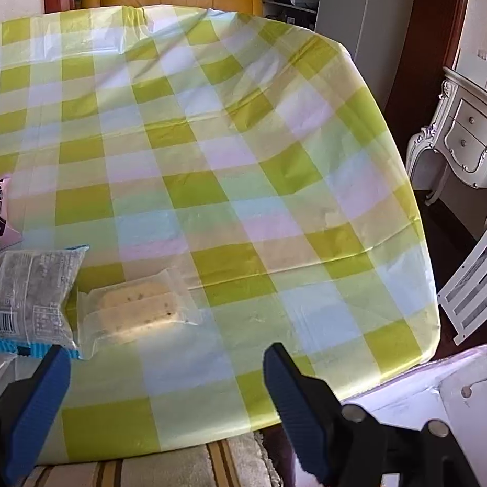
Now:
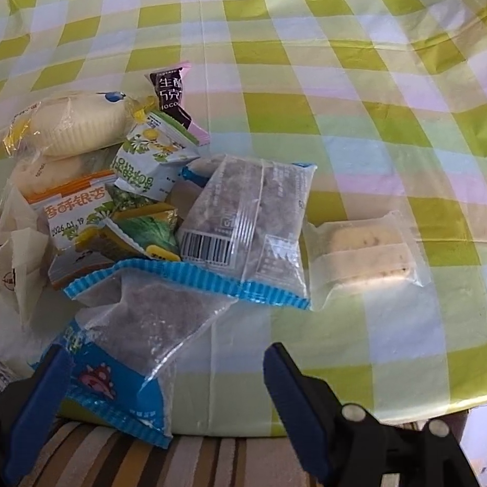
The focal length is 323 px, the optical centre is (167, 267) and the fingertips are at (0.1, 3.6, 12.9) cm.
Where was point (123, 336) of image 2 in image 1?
out of view
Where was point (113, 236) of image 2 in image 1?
out of view
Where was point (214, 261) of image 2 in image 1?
[5, 330]
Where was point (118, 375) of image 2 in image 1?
out of view
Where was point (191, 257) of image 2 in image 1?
out of view
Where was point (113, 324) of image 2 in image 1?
out of view
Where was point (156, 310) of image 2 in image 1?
out of view
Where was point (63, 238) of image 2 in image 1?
out of view
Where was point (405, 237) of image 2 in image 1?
[175, 287]
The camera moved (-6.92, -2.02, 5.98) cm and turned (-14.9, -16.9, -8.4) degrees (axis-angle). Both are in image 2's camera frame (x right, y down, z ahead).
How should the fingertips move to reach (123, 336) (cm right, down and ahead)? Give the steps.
Match in image 1: out of view, so can't triangulate
Estimated depth ≈ 12.8 cm
Right of the camera = (x - centre x) × depth / focal length = (123 - 167) × 12.8 / 323 = -1.7 cm
Down from the camera = (y - centre y) × depth / focal length = (336 - 267) × 12.8 / 323 = 2.7 cm
From the fingertips = (right, down, depth) - fingertips = (-1.7, 2.7, 12.8) - (0.1, 3.6, 12.9) = (-1.8, -0.9, -0.1) cm
Between the fingers? yes
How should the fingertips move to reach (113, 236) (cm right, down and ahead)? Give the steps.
Match in image 1: out of view, so can't triangulate
Estimated depth ≈ 13.6 cm
Right of the camera = (x - centre x) × depth / focal length = (113 - 167) × 13.6 / 323 = -2.3 cm
Down from the camera = (y - centre y) × depth / focal length = (236 - 267) × 13.6 / 323 = -1.3 cm
From the fingertips = (right, down, depth) - fingertips = (-2.3, -1.3, 13.6) - (0.1, 3.6, 12.9) = (-2.4, -4.9, 0.7) cm
Between the fingers? no
